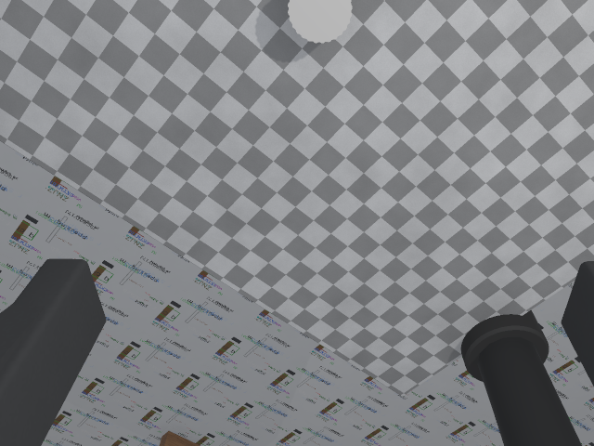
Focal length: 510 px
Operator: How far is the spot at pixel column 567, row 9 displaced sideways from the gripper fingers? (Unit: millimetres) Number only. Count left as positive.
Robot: -172
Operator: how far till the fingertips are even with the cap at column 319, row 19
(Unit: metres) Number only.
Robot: 0.286
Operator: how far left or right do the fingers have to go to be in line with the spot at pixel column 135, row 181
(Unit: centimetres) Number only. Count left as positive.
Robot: 17.2
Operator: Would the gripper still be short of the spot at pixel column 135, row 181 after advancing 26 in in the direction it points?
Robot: no
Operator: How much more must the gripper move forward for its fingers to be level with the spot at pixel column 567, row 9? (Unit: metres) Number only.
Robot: 0.316
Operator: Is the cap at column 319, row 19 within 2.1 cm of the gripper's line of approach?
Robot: yes
